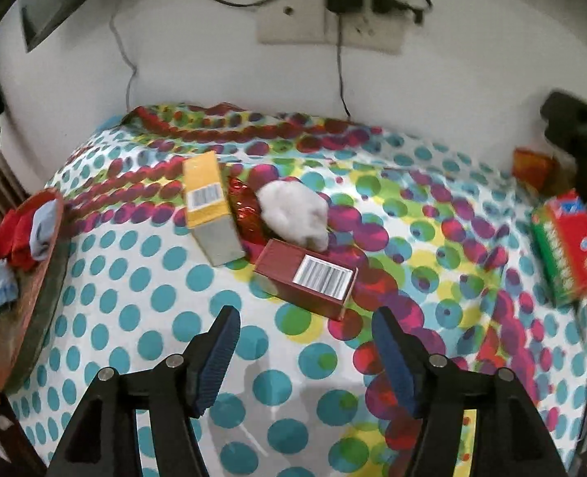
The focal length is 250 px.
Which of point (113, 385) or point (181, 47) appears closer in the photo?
point (113, 385)

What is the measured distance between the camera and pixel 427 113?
25.3cm

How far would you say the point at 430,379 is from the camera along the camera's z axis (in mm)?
63

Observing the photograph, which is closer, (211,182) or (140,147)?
(211,182)

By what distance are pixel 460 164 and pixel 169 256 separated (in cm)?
34.2

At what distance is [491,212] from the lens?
0.214 metres

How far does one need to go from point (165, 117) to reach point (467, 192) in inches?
17.92

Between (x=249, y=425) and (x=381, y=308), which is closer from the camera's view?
(x=381, y=308)

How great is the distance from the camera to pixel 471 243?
192mm

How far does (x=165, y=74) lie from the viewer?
31.0 cm

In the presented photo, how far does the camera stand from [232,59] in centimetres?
27.6

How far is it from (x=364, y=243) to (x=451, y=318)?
0.093 meters

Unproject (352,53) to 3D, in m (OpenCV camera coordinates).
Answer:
(0.065, -0.214, 0.229)

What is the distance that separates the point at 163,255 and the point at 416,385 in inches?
8.44

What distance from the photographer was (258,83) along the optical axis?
29.8 cm

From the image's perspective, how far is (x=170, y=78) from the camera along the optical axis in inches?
12.44

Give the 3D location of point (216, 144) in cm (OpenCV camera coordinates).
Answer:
(-10.1, -12.2, 30.5)

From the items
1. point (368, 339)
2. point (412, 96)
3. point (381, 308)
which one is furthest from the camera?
point (412, 96)

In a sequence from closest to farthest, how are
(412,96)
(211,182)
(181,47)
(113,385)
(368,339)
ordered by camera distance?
(113,385)
(368,339)
(211,182)
(412,96)
(181,47)

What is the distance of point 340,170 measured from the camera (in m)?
0.239

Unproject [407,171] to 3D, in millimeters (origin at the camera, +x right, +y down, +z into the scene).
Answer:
(120, -71, 242)

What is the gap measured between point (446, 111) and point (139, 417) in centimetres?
42.8

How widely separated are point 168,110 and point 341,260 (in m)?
0.375
